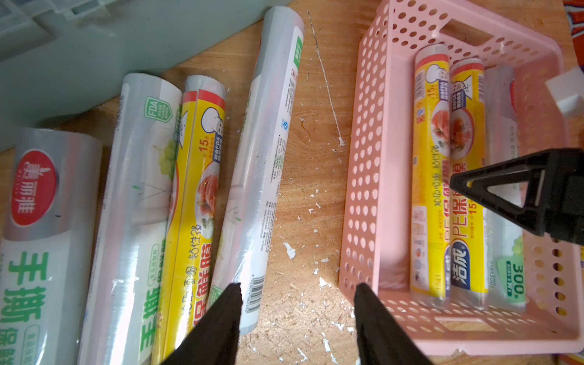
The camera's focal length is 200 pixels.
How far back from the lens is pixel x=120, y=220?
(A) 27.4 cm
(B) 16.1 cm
B

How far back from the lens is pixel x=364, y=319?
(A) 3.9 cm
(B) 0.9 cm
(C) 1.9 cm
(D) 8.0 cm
D

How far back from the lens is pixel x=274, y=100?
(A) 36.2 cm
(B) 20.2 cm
B

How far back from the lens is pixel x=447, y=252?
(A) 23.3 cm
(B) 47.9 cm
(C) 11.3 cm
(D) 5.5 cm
A

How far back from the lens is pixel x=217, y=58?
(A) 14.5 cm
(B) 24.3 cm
B

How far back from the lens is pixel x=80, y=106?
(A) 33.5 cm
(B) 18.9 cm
B

